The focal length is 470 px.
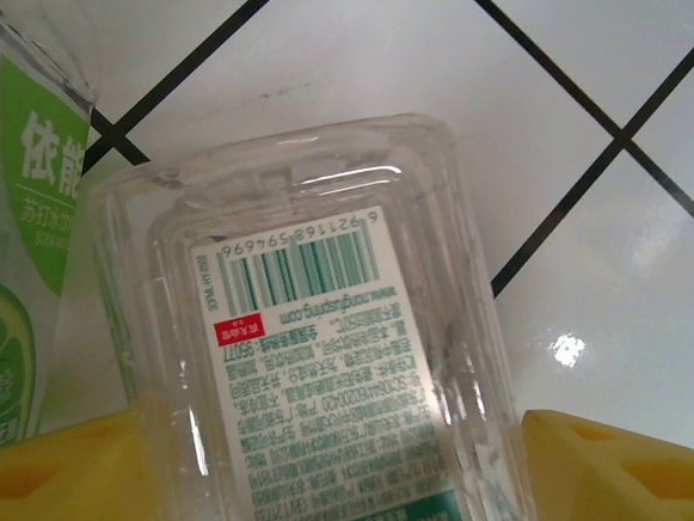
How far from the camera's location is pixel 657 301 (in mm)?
136

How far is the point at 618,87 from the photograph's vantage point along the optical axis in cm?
13.9

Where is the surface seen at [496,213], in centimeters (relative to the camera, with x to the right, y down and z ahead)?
(4.1, -1.3, 13.1)

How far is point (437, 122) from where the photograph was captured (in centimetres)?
13.0

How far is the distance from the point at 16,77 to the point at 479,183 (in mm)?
107

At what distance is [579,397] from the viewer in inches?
5.15

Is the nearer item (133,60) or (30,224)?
(30,224)

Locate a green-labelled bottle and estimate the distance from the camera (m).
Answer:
(28, 269), 0.086 m

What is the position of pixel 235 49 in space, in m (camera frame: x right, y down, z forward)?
(-0.029, -0.056, 0.124)

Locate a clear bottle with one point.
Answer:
(326, 365)

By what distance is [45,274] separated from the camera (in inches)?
3.70

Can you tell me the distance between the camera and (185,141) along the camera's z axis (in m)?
0.12

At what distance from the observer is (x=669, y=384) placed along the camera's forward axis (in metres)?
0.14

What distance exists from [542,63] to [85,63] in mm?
124

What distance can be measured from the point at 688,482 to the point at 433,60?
110 millimetres

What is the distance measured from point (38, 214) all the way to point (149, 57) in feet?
0.18

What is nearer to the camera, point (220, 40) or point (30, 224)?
point (30, 224)

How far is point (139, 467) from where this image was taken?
0.264 feet

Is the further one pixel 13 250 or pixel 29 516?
pixel 13 250
